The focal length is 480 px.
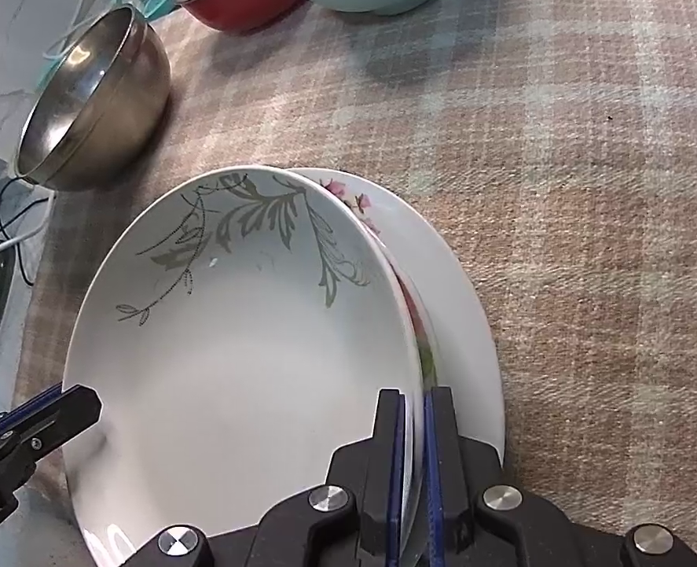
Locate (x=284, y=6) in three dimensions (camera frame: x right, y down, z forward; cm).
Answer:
(-4.7, -17.9, 28.0)

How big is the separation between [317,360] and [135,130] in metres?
0.218

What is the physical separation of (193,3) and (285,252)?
199mm

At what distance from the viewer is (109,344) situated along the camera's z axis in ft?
0.688

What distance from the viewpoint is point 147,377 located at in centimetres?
20.7

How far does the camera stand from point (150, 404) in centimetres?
20.3

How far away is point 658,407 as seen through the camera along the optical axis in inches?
5.13

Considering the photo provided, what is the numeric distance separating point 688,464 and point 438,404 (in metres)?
0.093

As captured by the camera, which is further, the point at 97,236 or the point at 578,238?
the point at 97,236

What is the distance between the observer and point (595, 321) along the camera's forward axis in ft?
0.489

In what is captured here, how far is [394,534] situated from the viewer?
0.241ft

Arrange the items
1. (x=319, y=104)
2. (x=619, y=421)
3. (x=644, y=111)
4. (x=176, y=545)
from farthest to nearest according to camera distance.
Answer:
(x=319, y=104) → (x=644, y=111) → (x=619, y=421) → (x=176, y=545)

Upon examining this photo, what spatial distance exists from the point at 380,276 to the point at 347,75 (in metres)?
0.146

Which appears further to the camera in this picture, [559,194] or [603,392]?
[559,194]

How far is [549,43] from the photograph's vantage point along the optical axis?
18.5cm

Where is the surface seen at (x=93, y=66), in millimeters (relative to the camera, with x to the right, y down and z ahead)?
(-212, -171, 326)

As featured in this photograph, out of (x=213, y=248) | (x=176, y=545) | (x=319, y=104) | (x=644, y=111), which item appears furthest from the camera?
(x=319, y=104)

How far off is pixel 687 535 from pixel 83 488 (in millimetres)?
242

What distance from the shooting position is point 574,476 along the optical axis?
0.138 meters

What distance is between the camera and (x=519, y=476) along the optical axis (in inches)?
5.79

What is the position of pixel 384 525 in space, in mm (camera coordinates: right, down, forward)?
(5, 40, 73)

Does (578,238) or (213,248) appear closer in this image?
(578,238)

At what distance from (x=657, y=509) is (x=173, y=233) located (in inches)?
8.41
